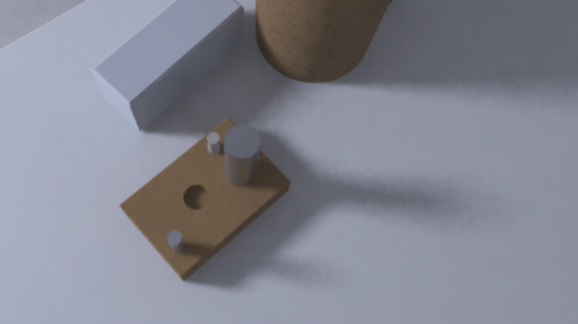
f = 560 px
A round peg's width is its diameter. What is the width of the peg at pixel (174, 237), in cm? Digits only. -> 0.7
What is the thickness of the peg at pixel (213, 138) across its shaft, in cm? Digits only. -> 0.7
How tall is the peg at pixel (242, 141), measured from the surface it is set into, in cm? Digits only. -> 4.4
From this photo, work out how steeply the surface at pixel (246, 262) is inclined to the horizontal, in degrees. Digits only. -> 0
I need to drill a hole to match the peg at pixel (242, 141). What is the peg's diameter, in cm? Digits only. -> 1.7
